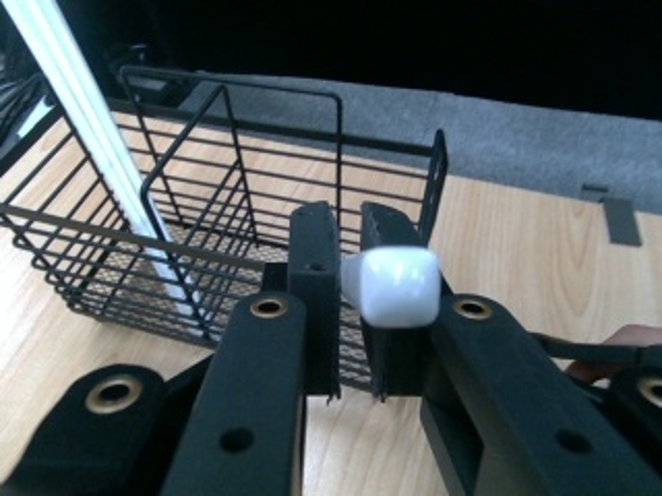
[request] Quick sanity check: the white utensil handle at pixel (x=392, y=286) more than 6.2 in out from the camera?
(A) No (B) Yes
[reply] A
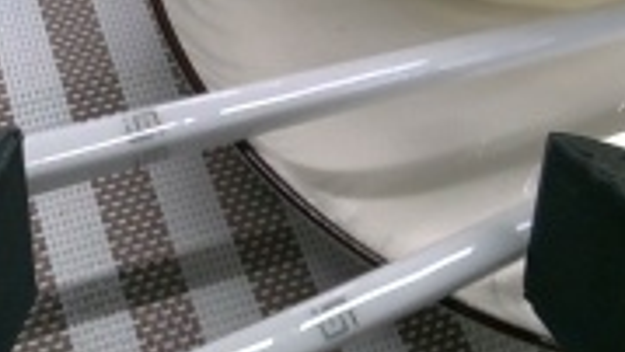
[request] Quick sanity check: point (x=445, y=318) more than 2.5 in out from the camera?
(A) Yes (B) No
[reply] A
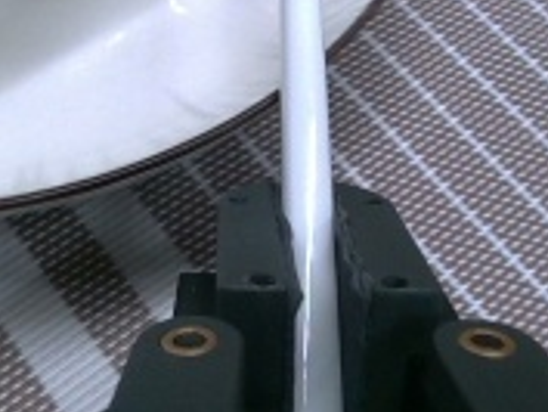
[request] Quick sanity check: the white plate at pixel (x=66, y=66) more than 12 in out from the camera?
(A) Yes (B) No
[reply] B
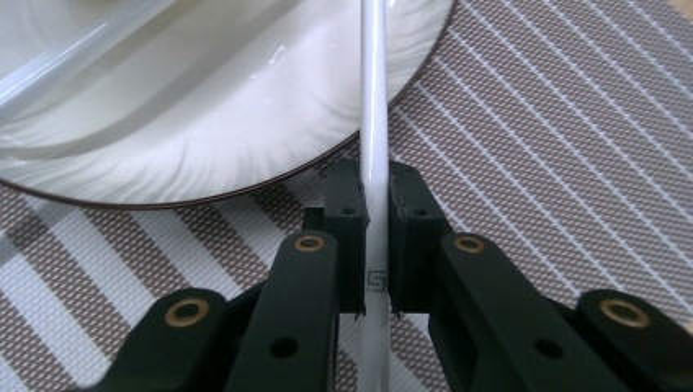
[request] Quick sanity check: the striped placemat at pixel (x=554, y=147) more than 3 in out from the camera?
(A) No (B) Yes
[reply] B
